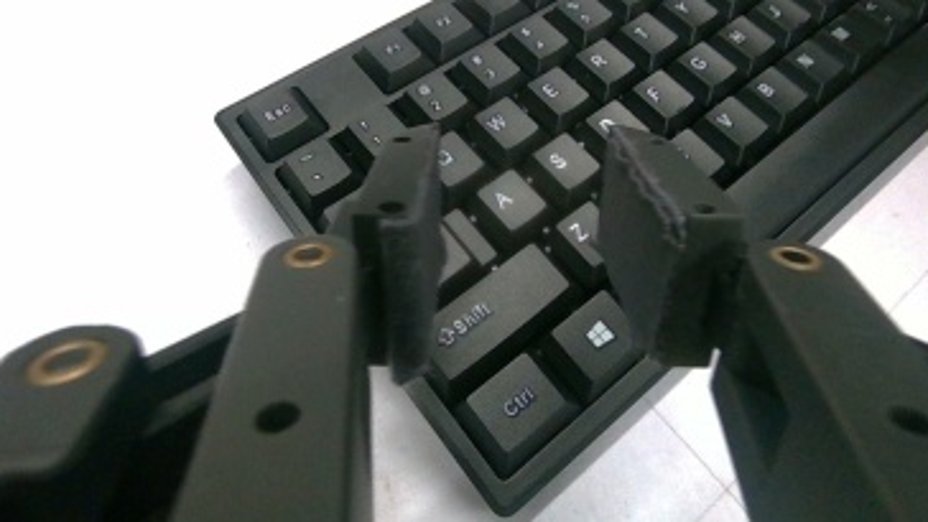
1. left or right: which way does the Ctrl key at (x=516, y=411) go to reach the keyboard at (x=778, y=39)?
Right
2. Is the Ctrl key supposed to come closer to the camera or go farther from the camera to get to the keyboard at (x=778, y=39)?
Farther
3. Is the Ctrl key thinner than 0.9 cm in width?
Nope
